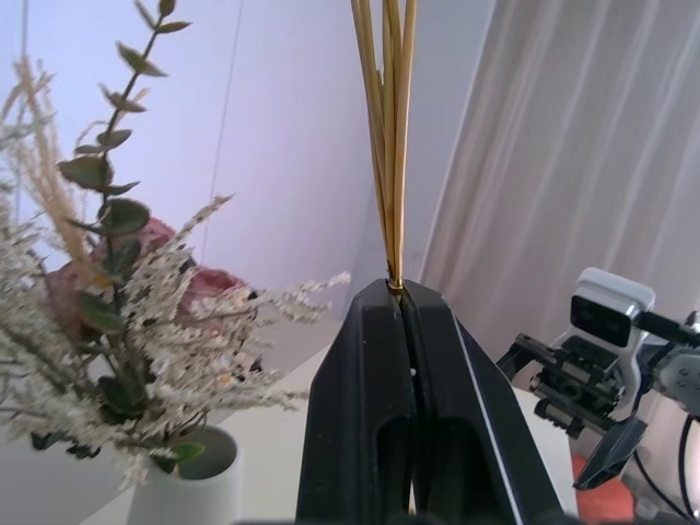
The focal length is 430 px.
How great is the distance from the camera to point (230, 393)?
0.210m

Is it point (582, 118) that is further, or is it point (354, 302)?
point (582, 118)

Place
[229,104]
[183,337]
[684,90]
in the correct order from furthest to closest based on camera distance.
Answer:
1. [684,90]
2. [229,104]
3. [183,337]

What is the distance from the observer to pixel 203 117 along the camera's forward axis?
2.637 feet

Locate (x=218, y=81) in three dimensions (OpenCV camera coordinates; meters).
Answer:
(-0.253, -0.351, 0.809)

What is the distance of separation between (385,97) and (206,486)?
0.237 m

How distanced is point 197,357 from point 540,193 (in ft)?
4.546

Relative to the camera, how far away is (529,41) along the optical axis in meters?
1.278

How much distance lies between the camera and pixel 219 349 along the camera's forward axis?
203 mm

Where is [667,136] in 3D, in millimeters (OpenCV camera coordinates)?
(908, -375, 1219)

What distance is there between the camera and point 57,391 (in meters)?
0.189

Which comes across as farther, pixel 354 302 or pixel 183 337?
pixel 183 337

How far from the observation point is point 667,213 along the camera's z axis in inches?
49.51

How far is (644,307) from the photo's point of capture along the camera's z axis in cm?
29.1

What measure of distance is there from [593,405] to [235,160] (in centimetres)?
80.5

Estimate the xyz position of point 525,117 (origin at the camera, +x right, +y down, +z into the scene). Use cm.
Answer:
(54.4, -46.7, 133.8)

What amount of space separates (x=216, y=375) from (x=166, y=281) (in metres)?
0.051

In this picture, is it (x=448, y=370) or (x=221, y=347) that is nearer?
(x=448, y=370)

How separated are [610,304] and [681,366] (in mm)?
87

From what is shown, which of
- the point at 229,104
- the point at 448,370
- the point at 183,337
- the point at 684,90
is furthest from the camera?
the point at 684,90

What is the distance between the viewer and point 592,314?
0.298m

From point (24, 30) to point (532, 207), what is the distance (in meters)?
1.324

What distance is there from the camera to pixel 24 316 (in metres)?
0.189
